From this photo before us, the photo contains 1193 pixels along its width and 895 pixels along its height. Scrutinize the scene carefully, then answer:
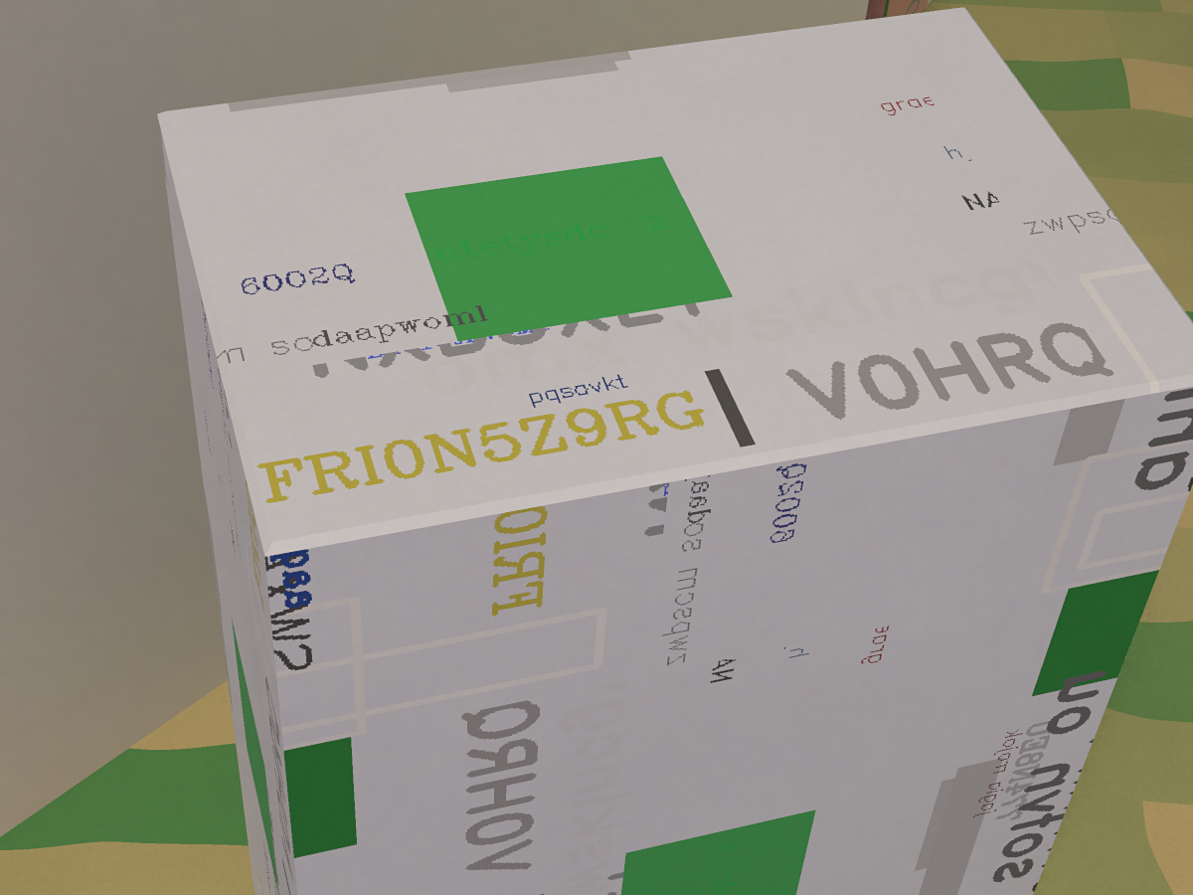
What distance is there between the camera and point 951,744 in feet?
0.744

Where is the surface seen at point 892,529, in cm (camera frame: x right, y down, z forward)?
(2.8, 0.8, 19.5)

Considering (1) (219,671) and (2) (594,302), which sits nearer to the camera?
(2) (594,302)

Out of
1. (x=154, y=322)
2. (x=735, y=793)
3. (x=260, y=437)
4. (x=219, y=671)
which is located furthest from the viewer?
(x=219, y=671)

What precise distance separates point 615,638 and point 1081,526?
4.9 cm

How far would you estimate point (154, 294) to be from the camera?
288 mm

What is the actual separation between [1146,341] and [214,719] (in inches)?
8.00

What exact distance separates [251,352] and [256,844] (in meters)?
0.116

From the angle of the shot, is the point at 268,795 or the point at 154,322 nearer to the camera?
the point at 268,795

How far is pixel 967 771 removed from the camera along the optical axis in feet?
0.762

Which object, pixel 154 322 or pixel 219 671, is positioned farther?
pixel 219 671

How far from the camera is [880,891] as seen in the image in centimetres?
24.7

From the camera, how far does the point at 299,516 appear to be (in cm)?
17.4

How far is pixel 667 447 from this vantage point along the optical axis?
182mm

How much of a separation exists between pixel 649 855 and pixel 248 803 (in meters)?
0.084

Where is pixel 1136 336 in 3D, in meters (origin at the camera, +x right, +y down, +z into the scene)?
(0.052, -0.011, 0.196)

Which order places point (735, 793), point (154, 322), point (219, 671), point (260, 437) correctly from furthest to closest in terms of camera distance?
point (219, 671) > point (154, 322) > point (735, 793) > point (260, 437)

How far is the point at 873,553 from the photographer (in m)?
0.197

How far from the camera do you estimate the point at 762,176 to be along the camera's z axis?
0.689ft

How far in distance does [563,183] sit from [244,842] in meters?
0.165

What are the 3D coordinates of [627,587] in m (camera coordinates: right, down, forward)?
(0.003, 0.013, 0.189)

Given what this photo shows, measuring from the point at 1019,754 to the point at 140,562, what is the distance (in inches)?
5.86

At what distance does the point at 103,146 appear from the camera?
265 mm
